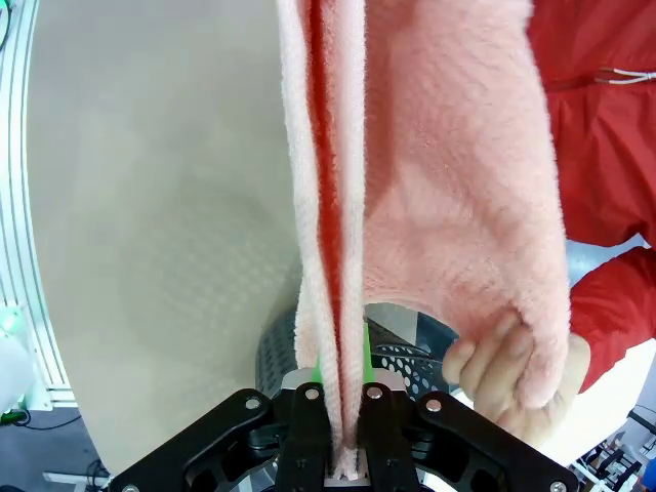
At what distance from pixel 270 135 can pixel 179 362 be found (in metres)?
0.360

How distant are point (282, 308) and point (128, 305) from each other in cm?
23.0

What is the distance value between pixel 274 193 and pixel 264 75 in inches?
6.51

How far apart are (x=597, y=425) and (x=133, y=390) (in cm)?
151.0

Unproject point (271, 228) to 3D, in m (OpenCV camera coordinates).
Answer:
(-0.082, -0.035, 0.513)

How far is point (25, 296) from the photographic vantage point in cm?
53.7

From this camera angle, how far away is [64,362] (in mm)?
459

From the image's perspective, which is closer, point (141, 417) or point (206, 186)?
point (206, 186)

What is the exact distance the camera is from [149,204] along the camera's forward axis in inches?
17.90

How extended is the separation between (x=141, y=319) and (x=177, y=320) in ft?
0.180

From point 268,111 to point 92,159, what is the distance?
0.822 feet

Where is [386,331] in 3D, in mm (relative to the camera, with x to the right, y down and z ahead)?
(66, 91, 418)

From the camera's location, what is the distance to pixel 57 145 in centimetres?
39.4

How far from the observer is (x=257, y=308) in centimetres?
53.5

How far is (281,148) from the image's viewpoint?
49.1 centimetres

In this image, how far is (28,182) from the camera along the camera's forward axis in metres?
0.390

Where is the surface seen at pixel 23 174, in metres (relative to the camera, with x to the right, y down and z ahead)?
(-0.552, -0.141, 0.492)

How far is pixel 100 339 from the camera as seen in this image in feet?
1.550

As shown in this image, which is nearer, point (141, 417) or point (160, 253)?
point (160, 253)

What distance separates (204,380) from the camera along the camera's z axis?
1.760 feet
